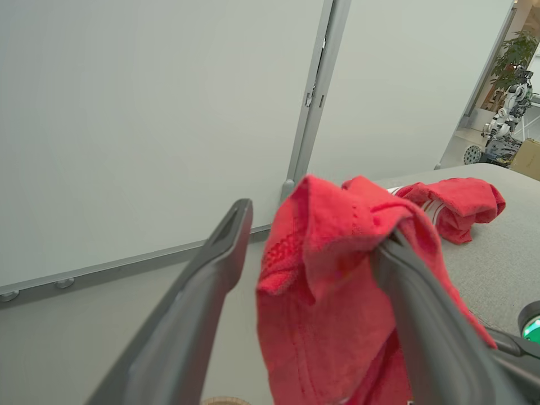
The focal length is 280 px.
Camera distance of the point at x=488, y=170? Answer: 36.7 in
How far off is the point at x=395, y=141 from whoever took this picture? Answer: 41.5 in
Report the depth value at the point at x=158, y=198. Answer: 25.8 in
What distance is there between the point at x=487, y=23 and the point at x=75, y=192? Answer: 59.3 in
Estimate the distance from the camera to the point at x=125, y=86. Answer: 19.9 in
Tell me how far into the scene the point at x=487, y=23 sits, measured from the camera. Answer: 38.7 in
Which one is farther, camera-wise: the point at x=480, y=198 or the point at x=75, y=192? Answer: the point at x=75, y=192
